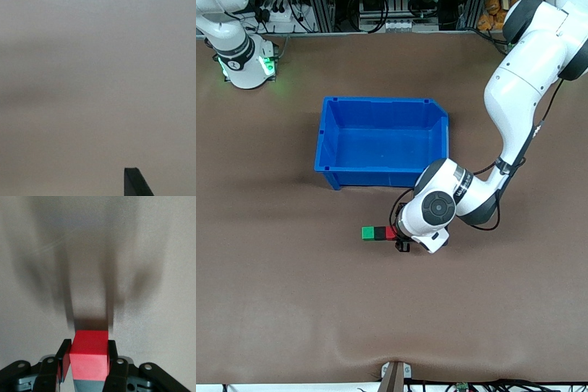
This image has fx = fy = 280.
larger camera distance the spot at (17, 132) or the spot at (34, 0)	spot at (17, 132)
measured depth of the spot at (84, 111) (meters)	0.618
camera range to the spot at (155, 184) (meters)	0.696
the spot at (34, 0) / the spot at (17, 132) distance (meters)	0.290
the spot at (182, 85) depth (meters)	0.622
the spot at (194, 175) camera range (meters)	0.698
camera range to the spot at (178, 71) (meters)	0.610
